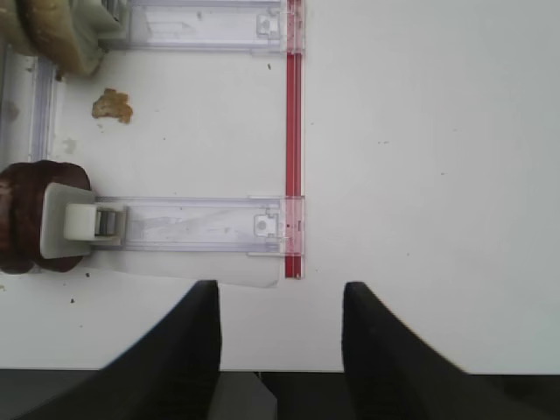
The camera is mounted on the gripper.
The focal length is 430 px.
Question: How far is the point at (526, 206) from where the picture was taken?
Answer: 27.7 cm

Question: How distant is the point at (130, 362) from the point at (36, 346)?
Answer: 23.3 cm

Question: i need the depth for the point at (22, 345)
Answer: 26.5 cm

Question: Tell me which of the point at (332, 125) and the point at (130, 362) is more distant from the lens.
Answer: the point at (332, 125)

